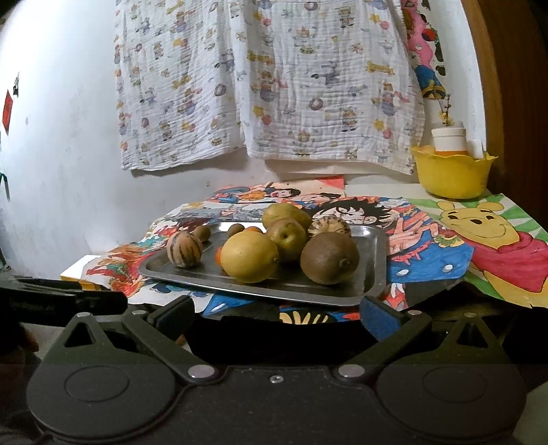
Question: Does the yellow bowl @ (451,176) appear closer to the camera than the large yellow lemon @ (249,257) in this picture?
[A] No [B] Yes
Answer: A

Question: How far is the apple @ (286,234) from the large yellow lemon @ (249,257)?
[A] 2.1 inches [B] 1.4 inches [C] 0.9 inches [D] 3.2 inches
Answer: A

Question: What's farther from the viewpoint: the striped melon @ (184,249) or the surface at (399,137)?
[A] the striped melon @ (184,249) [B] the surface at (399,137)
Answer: B

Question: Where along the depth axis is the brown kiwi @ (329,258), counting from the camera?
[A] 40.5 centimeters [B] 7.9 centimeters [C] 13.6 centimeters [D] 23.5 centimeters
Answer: D

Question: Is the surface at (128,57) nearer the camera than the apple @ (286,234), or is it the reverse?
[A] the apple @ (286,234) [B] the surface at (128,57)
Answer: A

